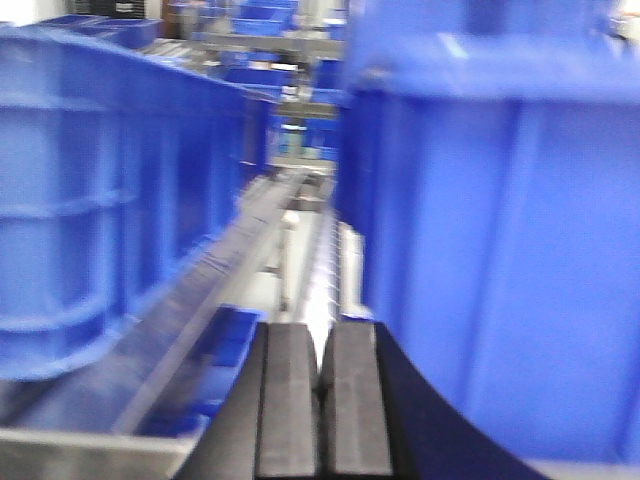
deeper of point (534, 458) and the large blue box at pixel (501, 230) = point (534, 458)
nearest to cam (point (602, 278)|point (205, 203)) = point (602, 278)
the large blue box at pixel (501, 230) distance from point (340, 385) = 0.132 m
point (340, 385) vs point (400, 203) closest = point (340, 385)
distance from point (400, 203) to point (534, 458) = 0.134 m
point (472, 316) z distance from camera = 0.212 m
